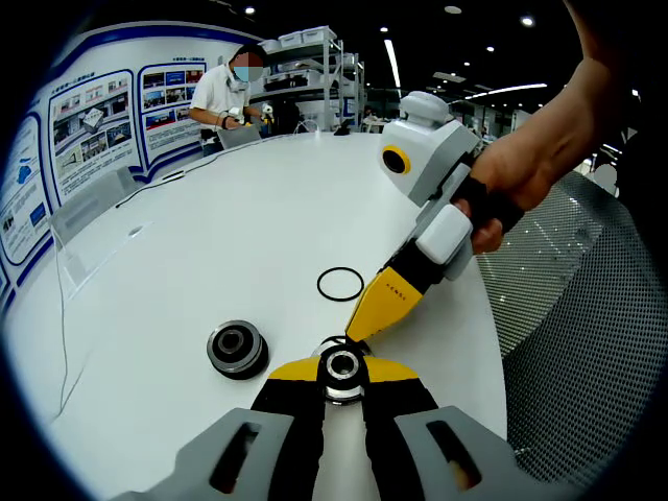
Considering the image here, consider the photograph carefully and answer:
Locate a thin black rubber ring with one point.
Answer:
(323,289)

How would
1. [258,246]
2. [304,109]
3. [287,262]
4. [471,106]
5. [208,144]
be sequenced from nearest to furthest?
[287,262], [258,246], [208,144], [304,109], [471,106]

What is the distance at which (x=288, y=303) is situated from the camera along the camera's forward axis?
185mm

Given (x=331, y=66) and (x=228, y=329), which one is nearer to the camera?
(x=228, y=329)

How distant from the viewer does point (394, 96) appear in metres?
4.58

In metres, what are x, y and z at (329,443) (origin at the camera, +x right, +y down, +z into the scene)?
(-0.006, 0.107, 0.094)

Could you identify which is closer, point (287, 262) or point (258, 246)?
point (287, 262)

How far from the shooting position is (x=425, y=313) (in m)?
0.17

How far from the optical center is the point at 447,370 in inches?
5.08

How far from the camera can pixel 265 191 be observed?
41.3cm

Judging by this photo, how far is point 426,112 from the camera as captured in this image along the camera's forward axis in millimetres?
123

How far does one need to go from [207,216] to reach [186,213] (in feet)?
0.25

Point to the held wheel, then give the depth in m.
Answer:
[342,367], 0.124 m

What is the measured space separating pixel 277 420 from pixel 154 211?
1.880 feet

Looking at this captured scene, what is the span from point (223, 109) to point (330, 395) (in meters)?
1.60

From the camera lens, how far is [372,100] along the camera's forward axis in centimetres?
466.6

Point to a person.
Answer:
(225, 89)

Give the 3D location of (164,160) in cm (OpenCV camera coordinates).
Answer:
(-178.4, -98.1, 156.1)

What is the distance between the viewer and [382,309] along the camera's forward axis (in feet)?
0.42

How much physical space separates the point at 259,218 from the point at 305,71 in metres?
2.41
